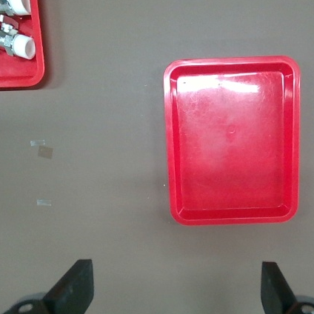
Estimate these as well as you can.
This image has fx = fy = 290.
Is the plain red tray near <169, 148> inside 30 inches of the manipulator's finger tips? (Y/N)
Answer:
Y
